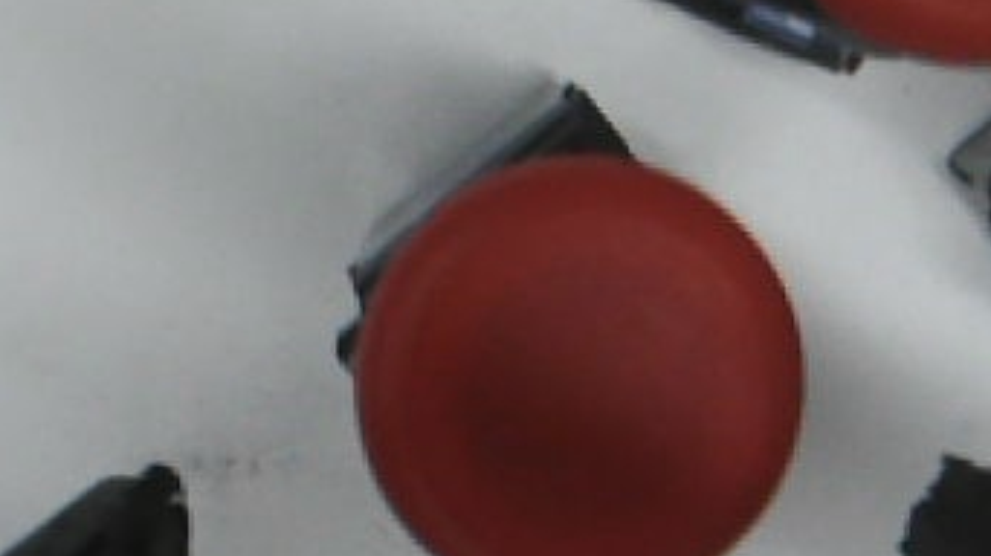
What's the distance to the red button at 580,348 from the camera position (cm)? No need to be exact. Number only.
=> 12
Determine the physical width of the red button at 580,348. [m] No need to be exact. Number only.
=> 0.04
